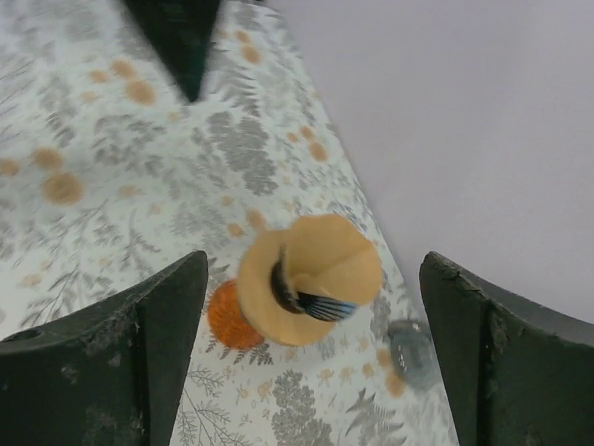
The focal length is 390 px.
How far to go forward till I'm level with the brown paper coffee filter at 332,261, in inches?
About 5.2 inches.
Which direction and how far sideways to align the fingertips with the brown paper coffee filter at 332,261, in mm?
I'd say 18 millimetres to the right.
